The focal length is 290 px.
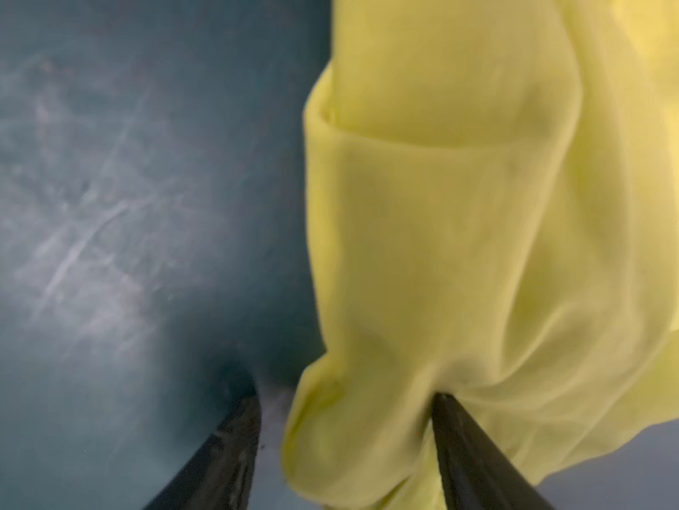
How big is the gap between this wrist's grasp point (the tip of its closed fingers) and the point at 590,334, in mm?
88

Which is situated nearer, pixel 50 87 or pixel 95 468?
pixel 50 87

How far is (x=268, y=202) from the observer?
0.280 ft

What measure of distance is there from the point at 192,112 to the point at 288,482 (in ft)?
0.35

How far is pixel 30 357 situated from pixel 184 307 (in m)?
0.04

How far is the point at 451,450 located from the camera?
8.0 cm

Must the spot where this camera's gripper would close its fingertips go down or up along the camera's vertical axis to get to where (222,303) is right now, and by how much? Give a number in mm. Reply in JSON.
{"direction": "up", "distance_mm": 36}

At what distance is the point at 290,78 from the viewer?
0.08 meters

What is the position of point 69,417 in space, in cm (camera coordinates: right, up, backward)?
(-7.7, -4.3, -8.0)

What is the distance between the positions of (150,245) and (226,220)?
0.067 feet

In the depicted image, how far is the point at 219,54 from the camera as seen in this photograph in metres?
0.07

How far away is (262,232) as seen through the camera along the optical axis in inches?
3.41

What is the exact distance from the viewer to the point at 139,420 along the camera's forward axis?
87 millimetres

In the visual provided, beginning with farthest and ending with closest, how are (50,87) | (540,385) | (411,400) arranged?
(540,385) → (411,400) → (50,87)

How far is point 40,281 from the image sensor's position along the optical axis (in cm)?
7.0

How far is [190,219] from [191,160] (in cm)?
1.5

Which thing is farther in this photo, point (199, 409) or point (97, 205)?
point (199, 409)

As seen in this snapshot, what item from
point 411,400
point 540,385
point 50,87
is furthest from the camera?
point 540,385

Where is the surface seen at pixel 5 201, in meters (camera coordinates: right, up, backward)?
(-0.076, 0.011, -0.063)

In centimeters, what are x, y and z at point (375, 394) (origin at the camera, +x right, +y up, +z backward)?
(1.0, -3.8, -8.4)

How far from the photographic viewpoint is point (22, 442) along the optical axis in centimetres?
7.8

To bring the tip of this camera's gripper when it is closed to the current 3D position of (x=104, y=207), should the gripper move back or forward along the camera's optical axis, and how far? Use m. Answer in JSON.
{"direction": "back", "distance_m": 0.024}

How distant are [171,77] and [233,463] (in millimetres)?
93

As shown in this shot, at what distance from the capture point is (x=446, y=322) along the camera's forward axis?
0.269ft

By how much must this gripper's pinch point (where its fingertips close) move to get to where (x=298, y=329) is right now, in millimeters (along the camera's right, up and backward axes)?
(-18, 26, -4)

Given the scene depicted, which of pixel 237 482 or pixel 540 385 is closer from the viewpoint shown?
pixel 237 482

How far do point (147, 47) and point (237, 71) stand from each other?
0.066 ft
